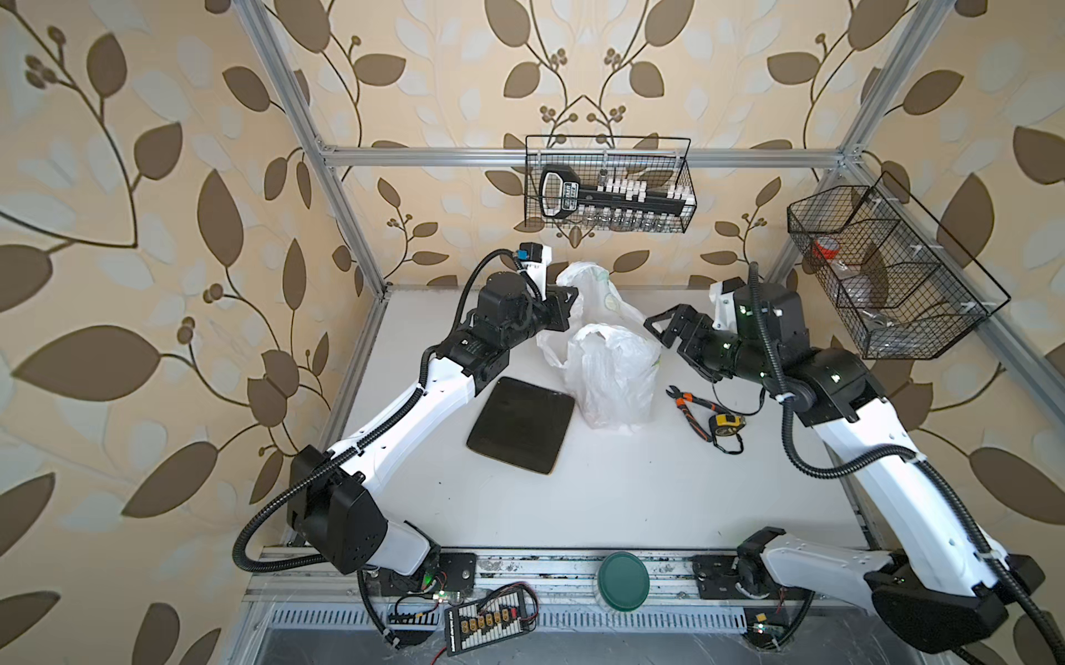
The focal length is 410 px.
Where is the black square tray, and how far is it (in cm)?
(526, 424), 93.2 cm
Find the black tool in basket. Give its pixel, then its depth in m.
(561, 195), 0.863 m
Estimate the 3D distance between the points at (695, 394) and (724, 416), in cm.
11.6
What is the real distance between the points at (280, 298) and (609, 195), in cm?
71.3
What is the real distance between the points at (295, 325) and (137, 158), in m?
0.399
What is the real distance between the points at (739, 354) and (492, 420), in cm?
58.7
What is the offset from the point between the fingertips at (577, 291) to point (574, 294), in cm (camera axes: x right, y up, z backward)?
-0.5, -0.6, 1.1
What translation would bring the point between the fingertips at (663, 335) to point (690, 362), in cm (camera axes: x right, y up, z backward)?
2.0, -3.9, 7.2
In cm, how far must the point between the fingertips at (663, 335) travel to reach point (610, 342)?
8.7
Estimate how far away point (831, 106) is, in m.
0.862
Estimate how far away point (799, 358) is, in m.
0.477
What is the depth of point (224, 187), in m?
0.696
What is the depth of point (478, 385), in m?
0.547
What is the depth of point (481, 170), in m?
0.981
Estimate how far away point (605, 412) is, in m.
0.832
